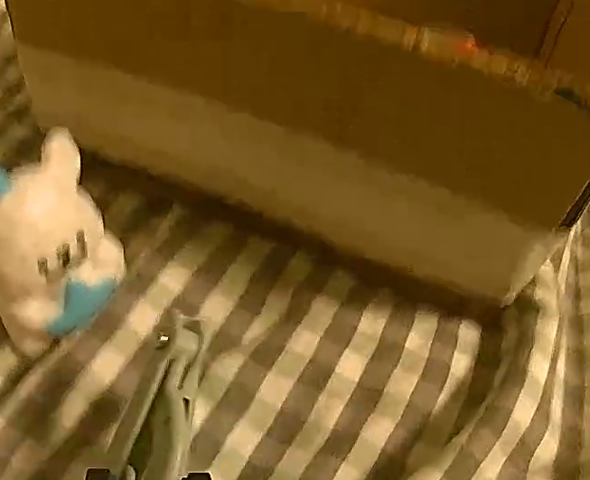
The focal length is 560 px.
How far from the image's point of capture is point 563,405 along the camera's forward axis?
7.21 inches

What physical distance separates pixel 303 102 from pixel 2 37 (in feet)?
0.794

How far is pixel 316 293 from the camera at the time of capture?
0.212 metres

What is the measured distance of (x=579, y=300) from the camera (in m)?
0.227

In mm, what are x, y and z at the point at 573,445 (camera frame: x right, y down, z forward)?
(102, 64, 170)

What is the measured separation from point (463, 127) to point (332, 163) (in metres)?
0.048

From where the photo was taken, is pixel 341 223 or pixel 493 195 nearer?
pixel 493 195

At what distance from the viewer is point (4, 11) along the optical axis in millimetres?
316

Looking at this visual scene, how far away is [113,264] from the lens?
187 mm

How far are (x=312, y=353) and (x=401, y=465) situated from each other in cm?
5.0

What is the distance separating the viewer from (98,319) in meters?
0.180

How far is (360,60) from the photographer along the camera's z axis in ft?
0.501

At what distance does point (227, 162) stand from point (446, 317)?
102mm

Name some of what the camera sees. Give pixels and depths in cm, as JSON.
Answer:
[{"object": "cardboard box", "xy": [328, 117], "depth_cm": 17.2}, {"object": "white plush toy", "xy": [49, 242], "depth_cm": 16.0}]

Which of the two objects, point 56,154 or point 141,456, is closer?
point 141,456

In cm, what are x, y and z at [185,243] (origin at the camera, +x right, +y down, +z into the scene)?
(-4.2, 0.1, 21.4)

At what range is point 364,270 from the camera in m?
0.220

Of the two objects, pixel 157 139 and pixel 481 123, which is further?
pixel 157 139
